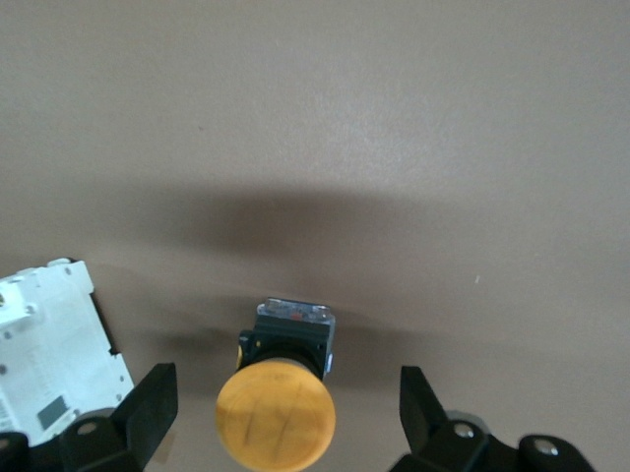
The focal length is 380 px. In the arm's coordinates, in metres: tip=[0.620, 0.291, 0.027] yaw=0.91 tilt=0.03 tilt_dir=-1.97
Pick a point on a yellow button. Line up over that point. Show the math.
Yellow button: at (274, 407)
Going straight down, the gripper lands at: (292, 376)
Offset right in the picture ≈ -0.002 m
Offset up in the picture ≈ 0.012 m, ignoring height (the point only appears below the landing spot because of the viewpoint)
Picture right, in the arm's axes = (cos(yaw), sin(yaw)) = (cos(0.91), sin(0.91)) = (0.614, 0.790)
Picture up, in the arm's axes = (-sin(yaw), cos(yaw)) = (-0.790, 0.614)
Move = offset right × picture right + offset up × picture up = -0.002 × (0.614, 0.790) + 0.012 × (-0.790, 0.614) = (-0.011, 0.006) m
Goal = tip + move = (0.620, 0.291) + (-0.011, 0.006) = (0.609, 0.297) m
Length of the move = √((-0.011)² + 0.006²) = 0.013 m
Lined up to begin with (within 0.02 m)? 0.013 < 0.02, so yes
